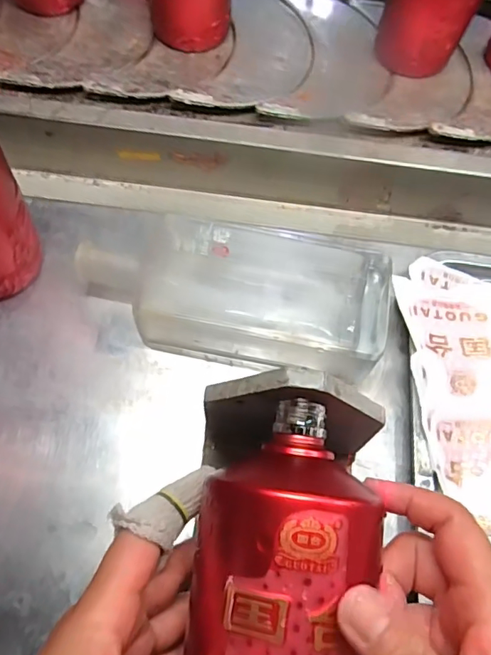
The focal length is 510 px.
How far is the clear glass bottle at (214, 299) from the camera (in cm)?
37.2
